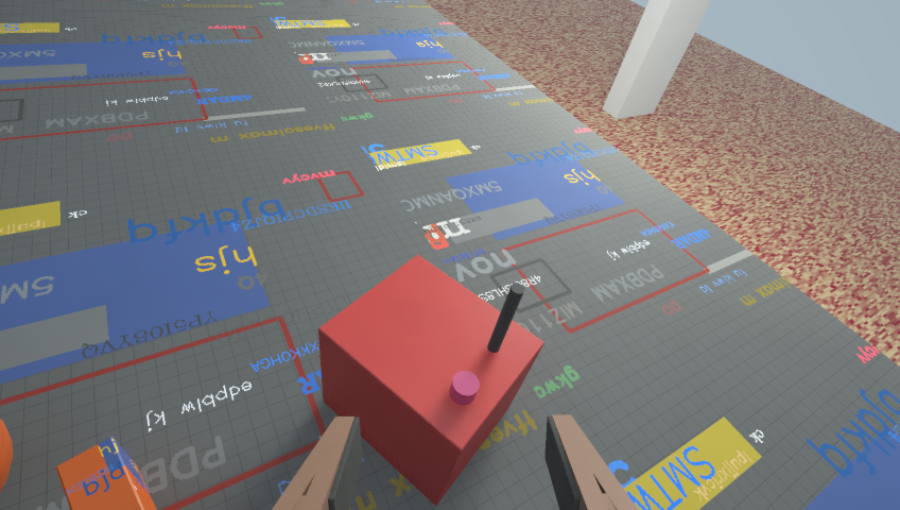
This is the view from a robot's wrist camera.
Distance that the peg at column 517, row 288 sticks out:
0.05 m
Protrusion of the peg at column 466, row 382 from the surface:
0.01 m
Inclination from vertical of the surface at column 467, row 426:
90 degrees
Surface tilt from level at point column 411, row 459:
90 degrees
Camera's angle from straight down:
46 degrees
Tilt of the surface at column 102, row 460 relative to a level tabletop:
0 degrees
